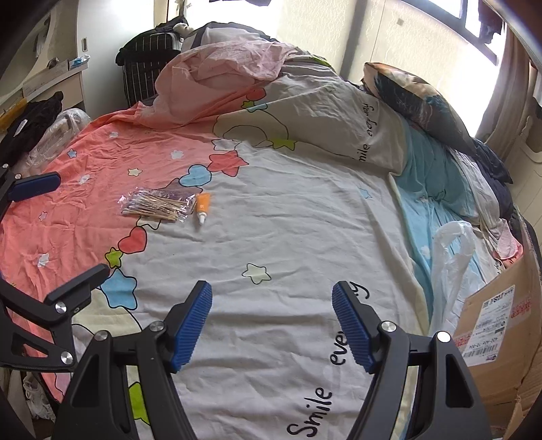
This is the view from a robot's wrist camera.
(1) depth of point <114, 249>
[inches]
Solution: 9.2 inches
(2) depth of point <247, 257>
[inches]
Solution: 10.3 inches
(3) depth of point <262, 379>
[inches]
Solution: 6.8 inches
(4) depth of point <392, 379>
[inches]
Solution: 1.8 inches
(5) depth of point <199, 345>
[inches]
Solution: 7.3 inches
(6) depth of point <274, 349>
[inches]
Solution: 7.6 inches
